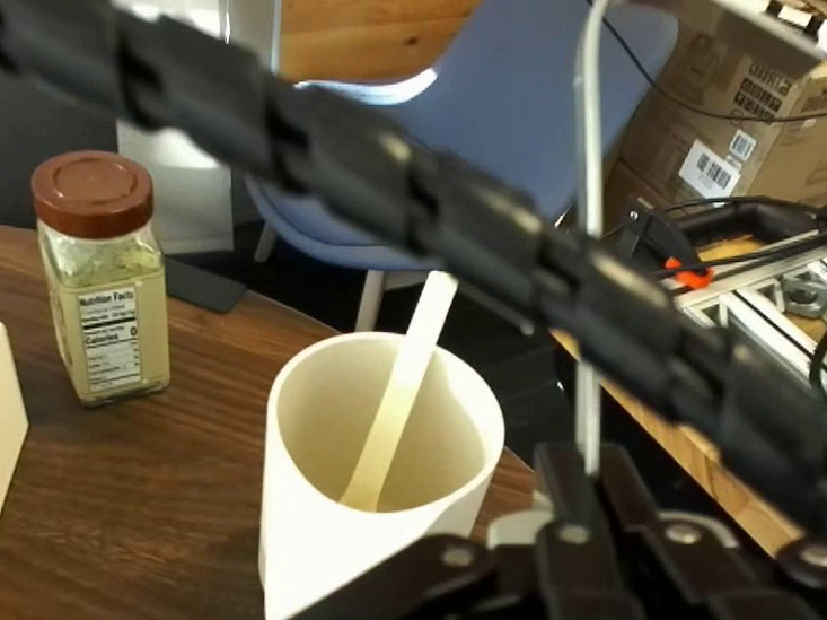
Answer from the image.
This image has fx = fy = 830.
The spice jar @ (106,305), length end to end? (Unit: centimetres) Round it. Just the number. 11
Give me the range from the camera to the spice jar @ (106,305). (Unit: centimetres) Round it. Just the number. 35
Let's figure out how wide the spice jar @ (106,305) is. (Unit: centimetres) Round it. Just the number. 5
